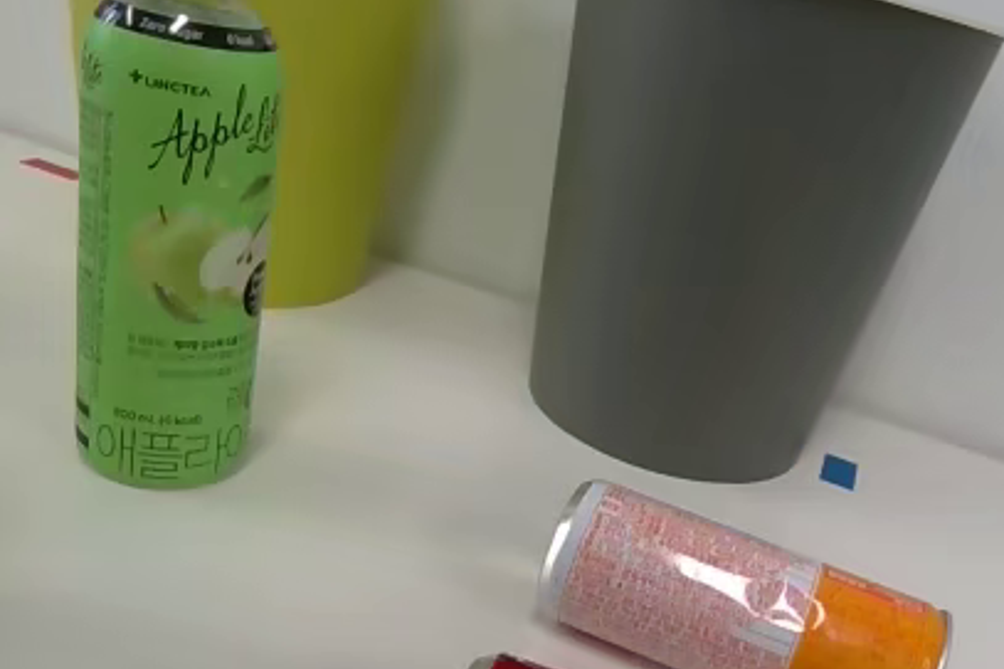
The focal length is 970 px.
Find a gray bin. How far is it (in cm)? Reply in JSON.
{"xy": [728, 188], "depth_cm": 40.5}
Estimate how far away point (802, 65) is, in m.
0.374
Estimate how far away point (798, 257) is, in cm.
42.2
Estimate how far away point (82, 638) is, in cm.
29.1
